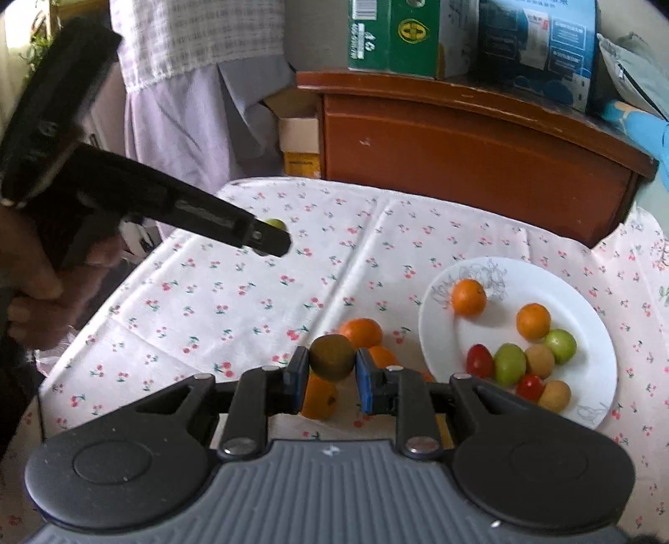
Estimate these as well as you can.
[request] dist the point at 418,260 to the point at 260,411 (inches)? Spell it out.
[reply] Eleven inches.
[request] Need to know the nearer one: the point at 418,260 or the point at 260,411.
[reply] The point at 260,411.
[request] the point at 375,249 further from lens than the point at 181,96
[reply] No.
